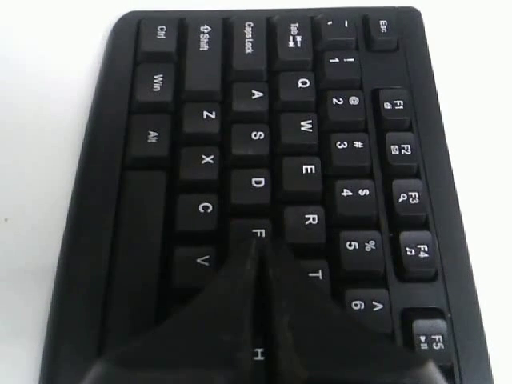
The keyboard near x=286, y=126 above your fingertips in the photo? Yes.
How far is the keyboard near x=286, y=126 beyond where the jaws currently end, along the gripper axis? Still 0.049 m.
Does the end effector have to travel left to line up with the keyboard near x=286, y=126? No.
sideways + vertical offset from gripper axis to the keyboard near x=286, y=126 Shift 0.011 m to the right and 0.038 m up.
